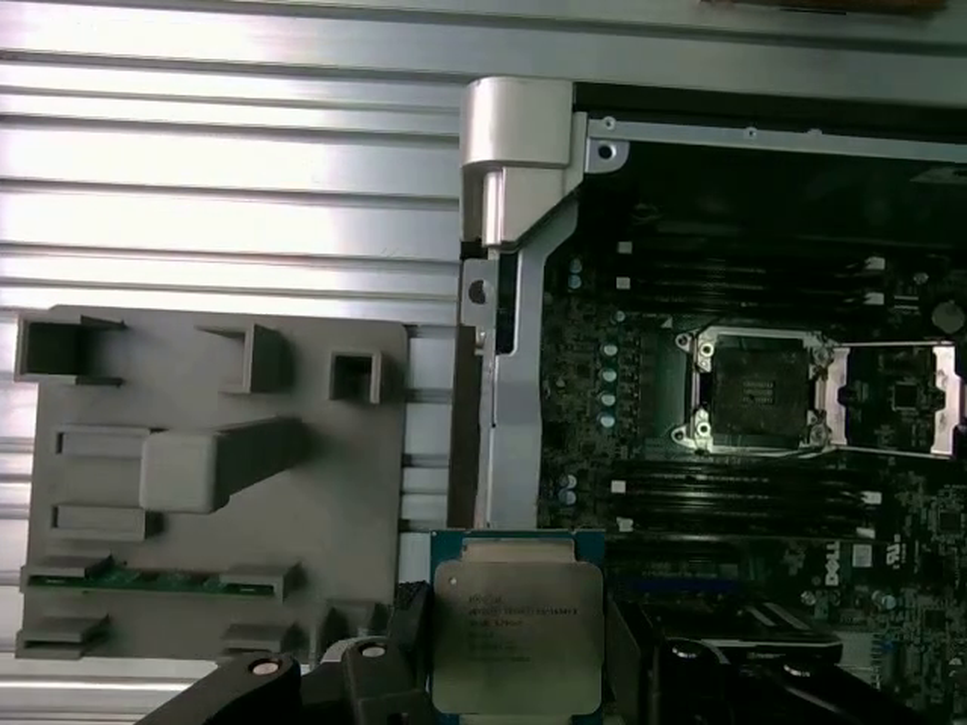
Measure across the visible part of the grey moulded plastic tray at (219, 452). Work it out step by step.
Real size: about 21.7 cm
Edge pixels: (34, 482), (399, 487)
Size in the image = sqrt((399 - 34)^2 + (487 - 482)^2) = 365 px
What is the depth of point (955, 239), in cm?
34.1
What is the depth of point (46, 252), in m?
0.364
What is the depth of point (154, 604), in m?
0.353
